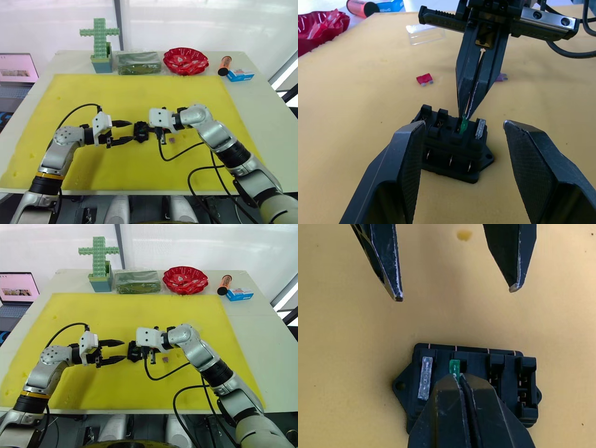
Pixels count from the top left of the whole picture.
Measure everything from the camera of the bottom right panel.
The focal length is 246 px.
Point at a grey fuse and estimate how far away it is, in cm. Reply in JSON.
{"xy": [425, 378], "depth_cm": 12.2}
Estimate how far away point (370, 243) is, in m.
0.089
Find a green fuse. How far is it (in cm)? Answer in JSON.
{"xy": [454, 367], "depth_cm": 12.1}
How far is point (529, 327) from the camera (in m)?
0.150
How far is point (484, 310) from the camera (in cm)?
14.8
